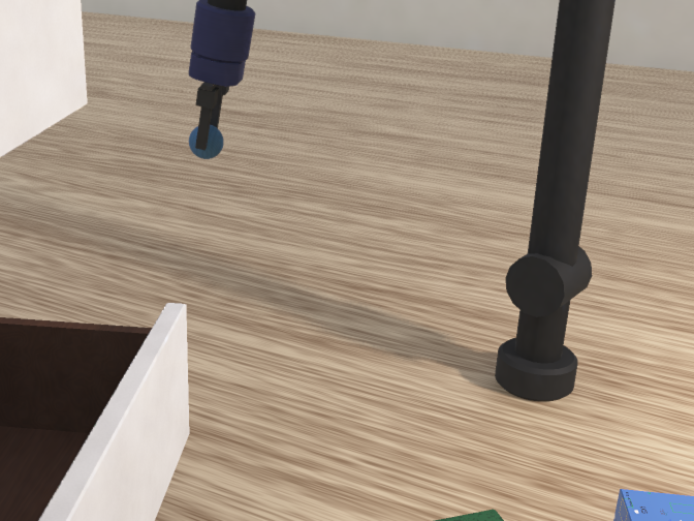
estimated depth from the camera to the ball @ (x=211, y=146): 104.4 centimetres
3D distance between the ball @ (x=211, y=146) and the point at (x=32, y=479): 60.7 centimetres
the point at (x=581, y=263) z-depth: 82.4 centimetres
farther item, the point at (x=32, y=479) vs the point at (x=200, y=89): the point at (x=200, y=89)
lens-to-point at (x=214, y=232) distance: 123.3 centimetres
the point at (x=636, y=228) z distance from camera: 132.9 centimetres
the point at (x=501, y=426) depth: 79.7 centimetres
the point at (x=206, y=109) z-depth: 101.2 centimetres
